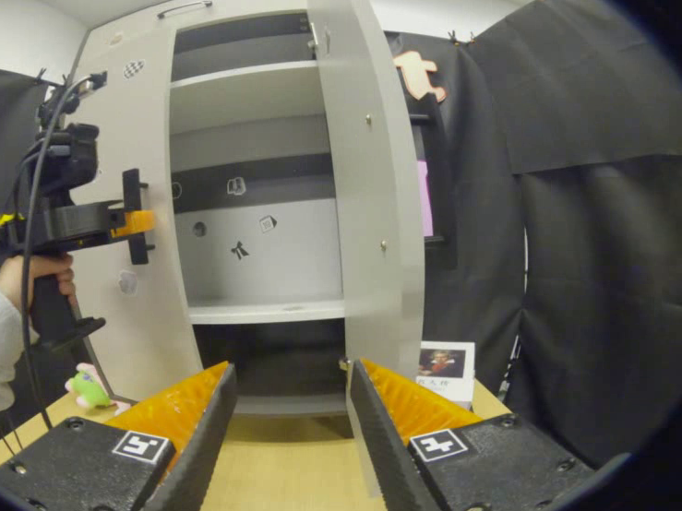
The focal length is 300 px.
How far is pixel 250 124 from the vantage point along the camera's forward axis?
2.045ft

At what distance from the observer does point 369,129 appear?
0.604ft

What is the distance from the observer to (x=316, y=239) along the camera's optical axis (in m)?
0.707

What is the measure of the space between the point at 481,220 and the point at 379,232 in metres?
0.972

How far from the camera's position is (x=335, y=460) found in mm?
451

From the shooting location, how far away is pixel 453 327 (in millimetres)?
1092

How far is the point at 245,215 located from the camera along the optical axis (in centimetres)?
68.1

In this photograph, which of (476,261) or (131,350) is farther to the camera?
(476,261)

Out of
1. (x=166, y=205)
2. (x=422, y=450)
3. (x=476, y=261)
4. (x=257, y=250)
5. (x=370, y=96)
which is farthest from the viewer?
(x=476, y=261)

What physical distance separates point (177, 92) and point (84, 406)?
0.934 meters

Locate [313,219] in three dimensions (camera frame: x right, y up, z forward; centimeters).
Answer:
(-6.5, 9.8, 69.7)

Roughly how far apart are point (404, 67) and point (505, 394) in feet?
5.533

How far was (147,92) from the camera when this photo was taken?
1.058 feet

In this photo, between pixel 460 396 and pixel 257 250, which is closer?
pixel 460 396

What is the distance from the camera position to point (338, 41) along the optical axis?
0.208m

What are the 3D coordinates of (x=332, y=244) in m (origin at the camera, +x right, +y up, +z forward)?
(-0.019, 0.029, 0.713)

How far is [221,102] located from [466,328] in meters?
1.179

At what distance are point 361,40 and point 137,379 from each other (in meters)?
0.664

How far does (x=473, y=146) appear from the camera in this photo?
3.225 ft

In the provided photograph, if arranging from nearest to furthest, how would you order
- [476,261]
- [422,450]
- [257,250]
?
[422,450] < [257,250] < [476,261]

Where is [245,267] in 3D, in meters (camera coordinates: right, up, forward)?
(-0.235, -0.034, 0.707)

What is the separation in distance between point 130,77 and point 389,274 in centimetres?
52.8

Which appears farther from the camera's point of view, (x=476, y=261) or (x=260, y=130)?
(x=476, y=261)
